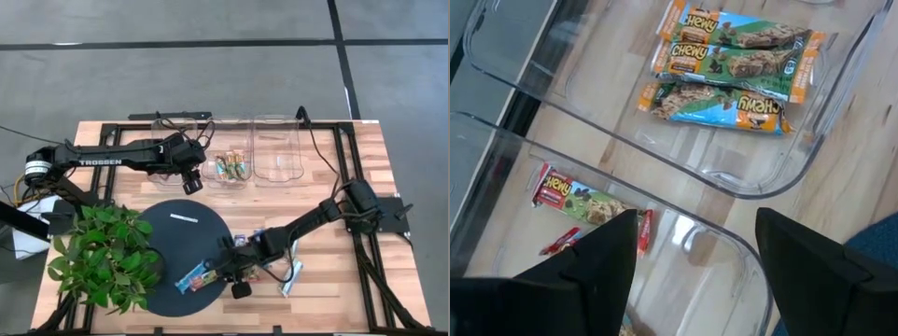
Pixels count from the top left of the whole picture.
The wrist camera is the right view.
Of the point at (880, 106) and the point at (473, 152), the one farther from the camera is the point at (473, 152).
The point at (764, 35) lies at roughly 0.250 m from the camera.
The point at (473, 152) lies at a distance from the point at (709, 311) of about 0.275 m.
The z-distance from the camera to the point at (835, 20) is 0.259 m.
The depth of the point at (709, 311) is 0.245 m.
The range from the camera to the point at (824, 66) is 0.255 m.
The point at (536, 256) sits 0.293 m from the camera.
The direct distance between the point at (764, 35) and the point at (835, 20) works out to 0.068 m.
